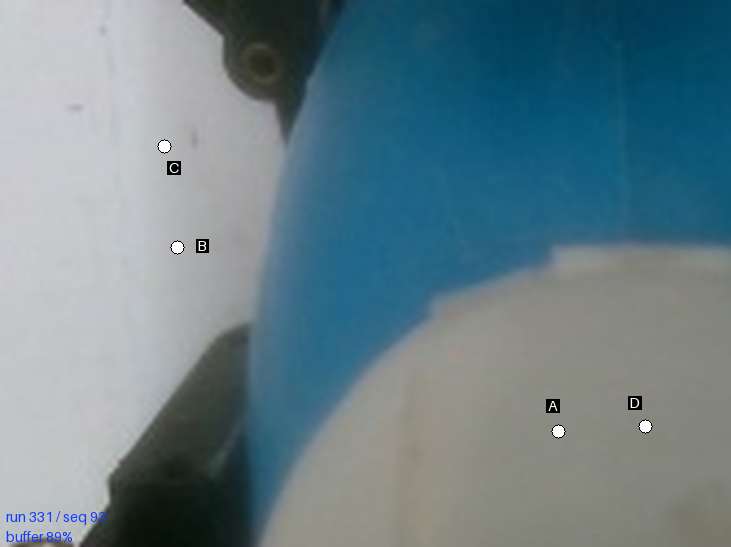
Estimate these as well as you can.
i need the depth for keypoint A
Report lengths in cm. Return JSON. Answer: {"result_cm": 5.7}
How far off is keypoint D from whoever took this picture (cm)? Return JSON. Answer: {"result_cm": 5.6}
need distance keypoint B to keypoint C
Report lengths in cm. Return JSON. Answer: {"result_cm": 3.1}
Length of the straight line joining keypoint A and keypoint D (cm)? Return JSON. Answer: {"result_cm": 0.5}
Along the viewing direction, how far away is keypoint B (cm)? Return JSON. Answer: {"result_cm": 30.9}
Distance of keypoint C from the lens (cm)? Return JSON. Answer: {"result_cm": 30.9}
